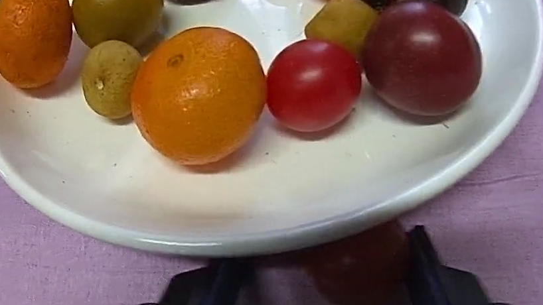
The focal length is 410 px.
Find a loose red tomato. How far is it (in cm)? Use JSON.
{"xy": [362, 265], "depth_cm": 10.5}
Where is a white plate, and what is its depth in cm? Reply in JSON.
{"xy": [263, 205], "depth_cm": 12.3}
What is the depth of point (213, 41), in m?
0.114
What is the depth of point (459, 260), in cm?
12.4
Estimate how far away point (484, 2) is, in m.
0.171
